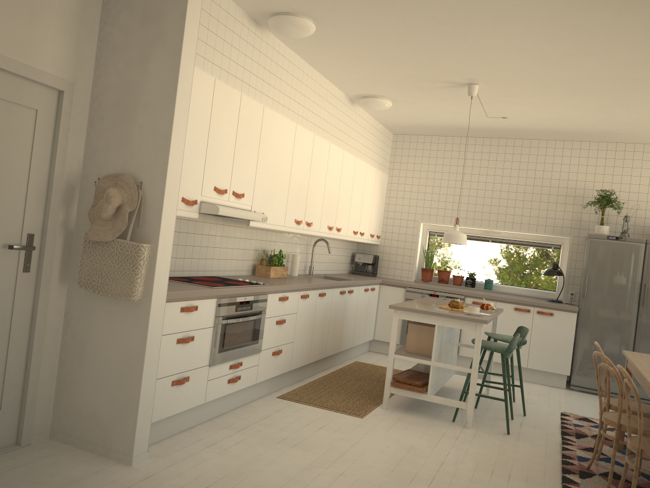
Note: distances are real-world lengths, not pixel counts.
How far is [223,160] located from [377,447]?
7.33 ft

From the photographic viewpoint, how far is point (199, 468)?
3093mm

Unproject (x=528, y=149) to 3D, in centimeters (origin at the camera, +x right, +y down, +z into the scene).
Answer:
(255, -114, 705)

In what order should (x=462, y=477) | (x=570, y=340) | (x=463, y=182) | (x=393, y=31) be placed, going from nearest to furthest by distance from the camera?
(x=462, y=477)
(x=393, y=31)
(x=570, y=340)
(x=463, y=182)

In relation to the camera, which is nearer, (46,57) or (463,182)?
(46,57)

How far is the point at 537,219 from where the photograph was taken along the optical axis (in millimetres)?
6963

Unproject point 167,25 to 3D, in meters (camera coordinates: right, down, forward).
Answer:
(-0.86, -1.17, 3.08)

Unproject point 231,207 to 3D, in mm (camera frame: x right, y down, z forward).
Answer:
(-694, -240, 4174)

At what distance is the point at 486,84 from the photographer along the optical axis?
199 inches

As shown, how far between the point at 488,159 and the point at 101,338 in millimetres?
5514

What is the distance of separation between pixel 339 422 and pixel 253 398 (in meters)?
0.74

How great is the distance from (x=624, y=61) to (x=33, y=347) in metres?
4.39

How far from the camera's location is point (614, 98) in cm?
503

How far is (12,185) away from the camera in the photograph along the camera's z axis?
291 cm

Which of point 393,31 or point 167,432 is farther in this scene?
point 393,31

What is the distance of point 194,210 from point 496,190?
4.60 metres

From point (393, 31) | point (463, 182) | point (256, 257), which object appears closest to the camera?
point (393, 31)

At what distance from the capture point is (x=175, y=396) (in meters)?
3.40

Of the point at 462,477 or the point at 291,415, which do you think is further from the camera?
the point at 291,415

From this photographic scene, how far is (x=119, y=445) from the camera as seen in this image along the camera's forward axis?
3.06 m

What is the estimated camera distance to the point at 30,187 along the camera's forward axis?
3.00 m

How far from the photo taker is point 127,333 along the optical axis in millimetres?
3078

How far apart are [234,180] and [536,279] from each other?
4.54 metres
